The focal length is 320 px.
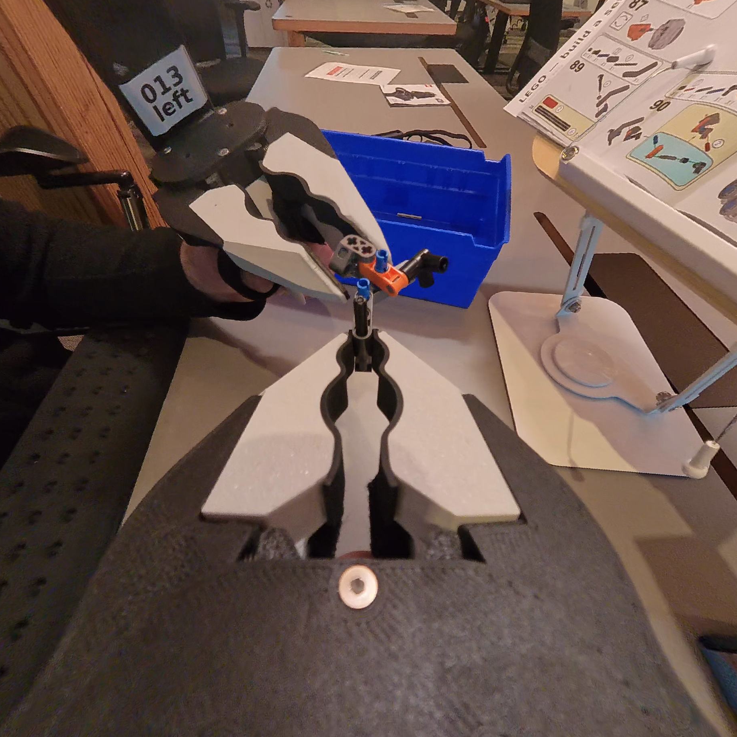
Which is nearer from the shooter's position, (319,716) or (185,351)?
(319,716)

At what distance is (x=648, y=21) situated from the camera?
0.828 ft

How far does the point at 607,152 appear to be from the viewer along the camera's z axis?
244 mm

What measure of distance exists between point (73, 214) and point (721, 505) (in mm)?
917

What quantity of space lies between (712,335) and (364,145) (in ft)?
1.655

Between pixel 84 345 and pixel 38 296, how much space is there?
2.23 inches

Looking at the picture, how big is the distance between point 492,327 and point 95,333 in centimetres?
43.2

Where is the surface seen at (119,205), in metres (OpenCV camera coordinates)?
(-0.435, -0.286, 0.551)

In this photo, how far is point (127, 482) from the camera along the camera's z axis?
260mm

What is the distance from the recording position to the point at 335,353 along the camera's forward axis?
0.114 m

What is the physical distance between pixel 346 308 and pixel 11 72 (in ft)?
1.725

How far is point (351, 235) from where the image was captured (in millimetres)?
142

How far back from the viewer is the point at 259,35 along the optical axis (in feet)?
12.970

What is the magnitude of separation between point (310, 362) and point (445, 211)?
477 mm

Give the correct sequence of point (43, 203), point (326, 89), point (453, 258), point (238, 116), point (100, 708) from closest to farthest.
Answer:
point (100, 708)
point (238, 116)
point (453, 258)
point (43, 203)
point (326, 89)

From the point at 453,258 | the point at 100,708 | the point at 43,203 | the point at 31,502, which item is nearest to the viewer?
the point at 100,708

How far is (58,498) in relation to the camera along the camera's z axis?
239 mm

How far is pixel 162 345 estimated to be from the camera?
1.093 ft

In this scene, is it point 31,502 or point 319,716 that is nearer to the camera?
point 319,716

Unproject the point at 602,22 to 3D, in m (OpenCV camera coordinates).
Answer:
(0.205, -0.304, 0.283)

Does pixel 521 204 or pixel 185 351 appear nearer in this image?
pixel 185 351

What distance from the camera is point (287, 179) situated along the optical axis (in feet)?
0.532

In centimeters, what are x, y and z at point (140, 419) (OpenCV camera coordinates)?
(-20.4, 4.5, 28.7)
